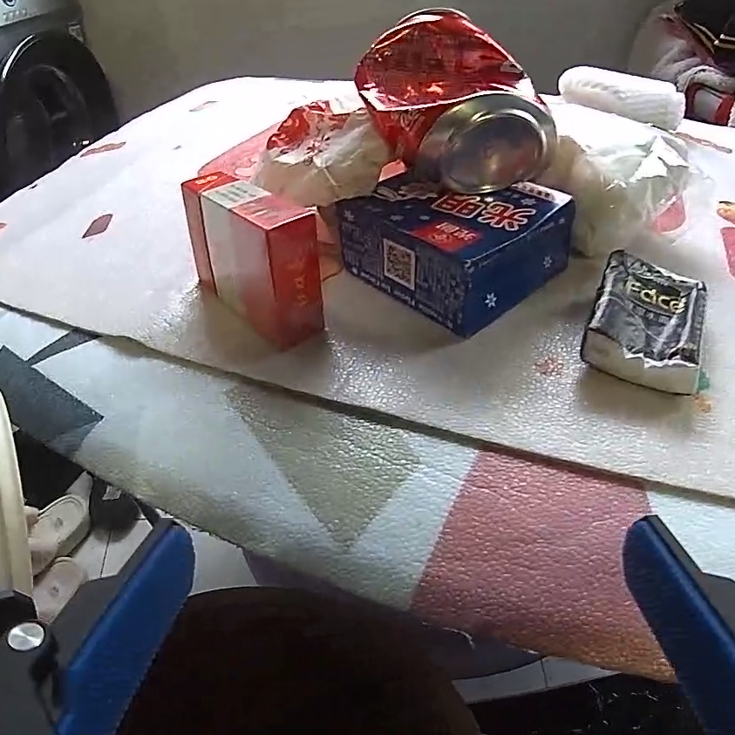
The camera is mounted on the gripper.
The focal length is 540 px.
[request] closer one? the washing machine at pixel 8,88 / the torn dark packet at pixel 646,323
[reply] The torn dark packet
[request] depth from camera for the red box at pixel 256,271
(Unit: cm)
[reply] 20.8 centimetres
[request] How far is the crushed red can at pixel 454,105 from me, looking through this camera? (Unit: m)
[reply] 0.194 metres
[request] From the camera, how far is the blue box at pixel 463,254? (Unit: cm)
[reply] 20.1 centimetres
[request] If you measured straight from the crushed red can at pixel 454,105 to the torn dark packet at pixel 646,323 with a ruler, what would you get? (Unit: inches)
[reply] 4.5 inches
